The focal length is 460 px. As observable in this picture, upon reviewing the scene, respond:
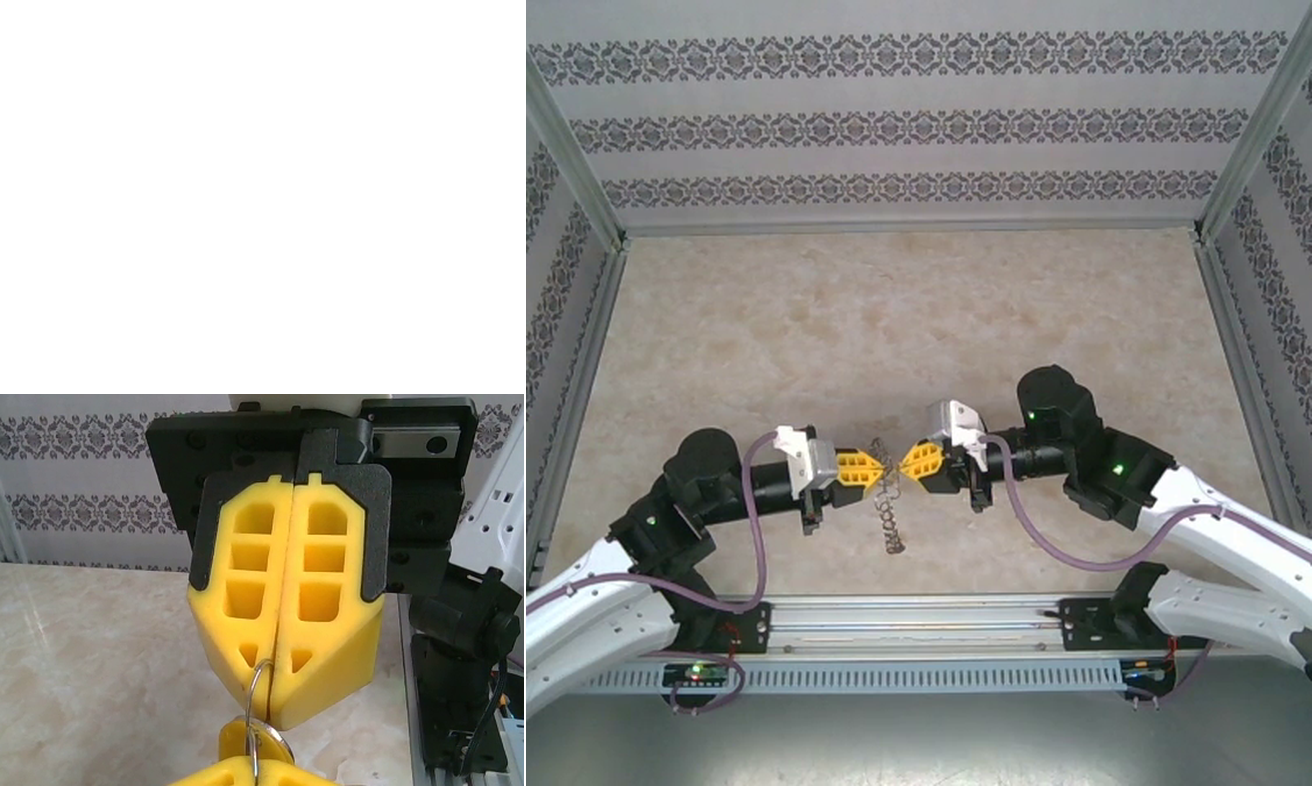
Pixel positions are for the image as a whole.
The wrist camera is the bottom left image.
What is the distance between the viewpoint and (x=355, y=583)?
0.371 ft

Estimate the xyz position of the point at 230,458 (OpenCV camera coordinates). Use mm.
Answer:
(-10, -42, 149)

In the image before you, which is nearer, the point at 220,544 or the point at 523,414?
the point at 220,544

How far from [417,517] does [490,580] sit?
25.9 cm

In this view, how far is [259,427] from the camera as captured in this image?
14.0 centimetres

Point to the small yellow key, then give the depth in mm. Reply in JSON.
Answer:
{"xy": [234, 740], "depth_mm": 112}

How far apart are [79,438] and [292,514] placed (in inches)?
29.58

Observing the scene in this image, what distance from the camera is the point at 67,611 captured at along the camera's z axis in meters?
0.67

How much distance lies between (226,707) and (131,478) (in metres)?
0.47

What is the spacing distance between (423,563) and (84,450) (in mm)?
741

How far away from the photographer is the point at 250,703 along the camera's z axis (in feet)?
0.35

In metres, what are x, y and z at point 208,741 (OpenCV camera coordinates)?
(-0.052, 0.148, 0.441)

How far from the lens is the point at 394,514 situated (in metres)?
0.16

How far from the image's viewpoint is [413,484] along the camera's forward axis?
6.09 inches

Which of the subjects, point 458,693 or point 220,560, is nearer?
point 220,560

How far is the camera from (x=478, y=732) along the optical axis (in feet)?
1.32

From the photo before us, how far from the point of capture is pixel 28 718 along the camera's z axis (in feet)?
1.57

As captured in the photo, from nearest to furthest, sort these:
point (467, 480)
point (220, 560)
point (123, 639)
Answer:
point (220, 560)
point (123, 639)
point (467, 480)
